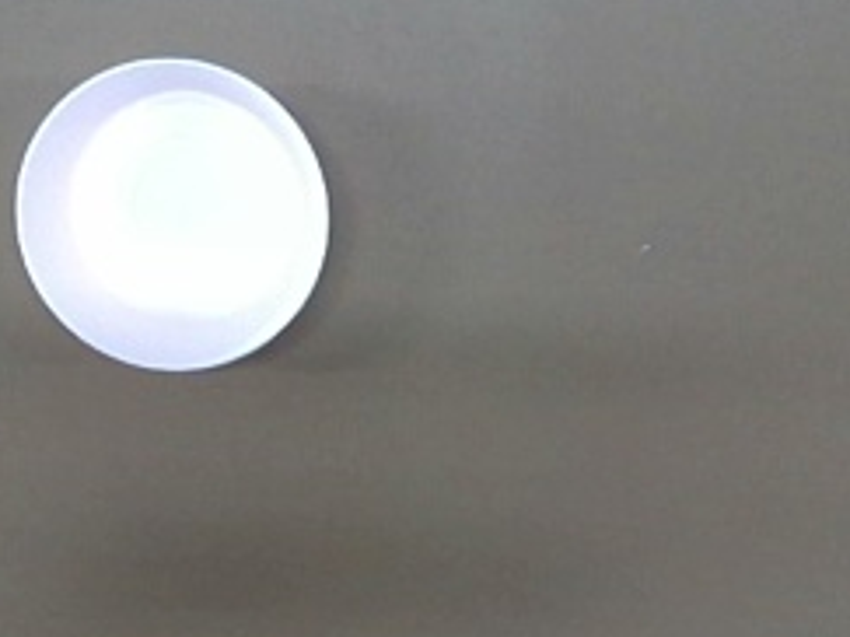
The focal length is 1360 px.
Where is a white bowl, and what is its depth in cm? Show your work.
Location: (169, 183)
Edges: (19, 215), (327, 215)
Apparent size = 327 - 19 = 308 px
Real size ~ 12.0 cm
Distance from the camera = focal length * real size / apparent size = 1360 * 12.0 / 308 = 53.0 cm
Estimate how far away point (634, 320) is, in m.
0.571
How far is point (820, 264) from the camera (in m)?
0.566
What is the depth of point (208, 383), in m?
0.575
